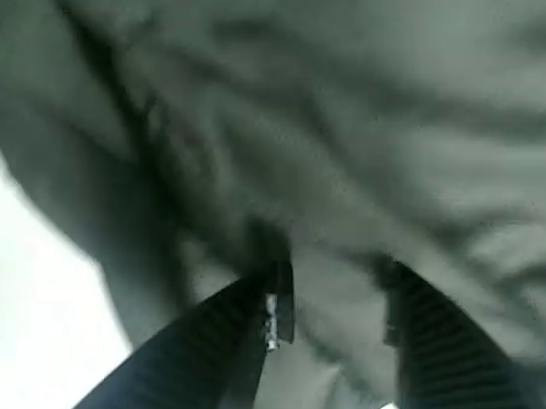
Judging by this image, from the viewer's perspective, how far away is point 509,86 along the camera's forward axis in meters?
0.128

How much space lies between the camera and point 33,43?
0.118 metres

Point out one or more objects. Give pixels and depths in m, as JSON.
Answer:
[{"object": "black shirt", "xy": [407, 93], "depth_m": 0.128}]

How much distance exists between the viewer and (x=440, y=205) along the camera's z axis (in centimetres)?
13.7

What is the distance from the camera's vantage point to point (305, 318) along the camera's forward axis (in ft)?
0.476

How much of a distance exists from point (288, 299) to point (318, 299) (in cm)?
2.0

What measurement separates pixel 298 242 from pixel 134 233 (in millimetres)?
39

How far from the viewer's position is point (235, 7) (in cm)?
12.1

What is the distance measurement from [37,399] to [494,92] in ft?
0.466

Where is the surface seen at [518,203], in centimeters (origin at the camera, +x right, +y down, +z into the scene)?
(6.2, 0.0, 13.8)

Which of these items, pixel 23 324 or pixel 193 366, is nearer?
pixel 193 366

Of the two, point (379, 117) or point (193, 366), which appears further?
point (379, 117)

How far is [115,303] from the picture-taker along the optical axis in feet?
0.470

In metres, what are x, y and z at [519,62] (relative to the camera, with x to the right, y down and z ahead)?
(0.057, -0.033, 0.126)

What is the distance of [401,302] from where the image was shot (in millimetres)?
119

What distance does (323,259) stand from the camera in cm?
14.1

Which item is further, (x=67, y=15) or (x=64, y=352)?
(x=64, y=352)

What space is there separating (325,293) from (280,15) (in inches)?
2.73
